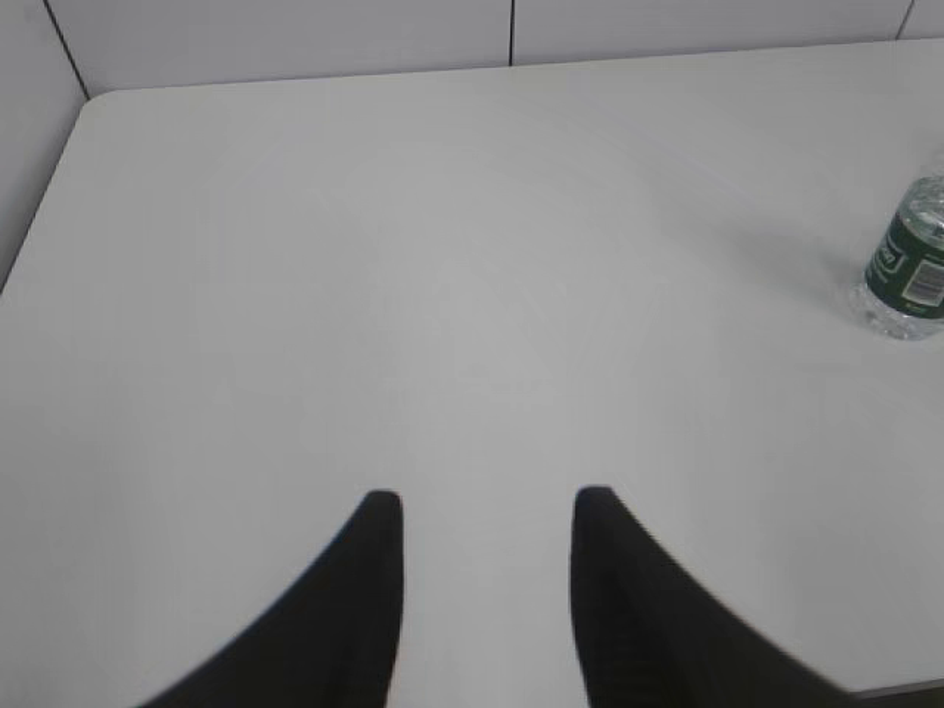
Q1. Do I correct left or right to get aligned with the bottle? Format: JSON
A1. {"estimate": "right"}

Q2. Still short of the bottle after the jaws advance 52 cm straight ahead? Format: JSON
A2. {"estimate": false}

